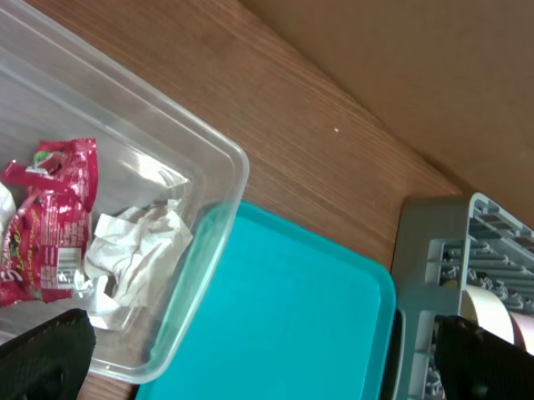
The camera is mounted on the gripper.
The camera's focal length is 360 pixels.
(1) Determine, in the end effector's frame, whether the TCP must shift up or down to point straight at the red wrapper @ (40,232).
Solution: Down
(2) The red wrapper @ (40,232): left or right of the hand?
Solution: Left
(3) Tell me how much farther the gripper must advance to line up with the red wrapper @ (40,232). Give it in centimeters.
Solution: 16.8 centimeters
